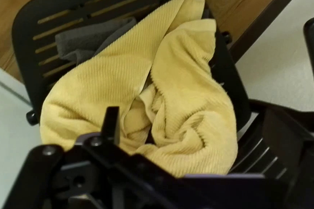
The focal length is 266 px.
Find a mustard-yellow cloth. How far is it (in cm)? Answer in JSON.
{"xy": [187, 73], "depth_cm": 57.0}
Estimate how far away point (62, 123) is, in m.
0.491
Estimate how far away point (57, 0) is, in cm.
53.1
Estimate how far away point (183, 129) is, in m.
0.508
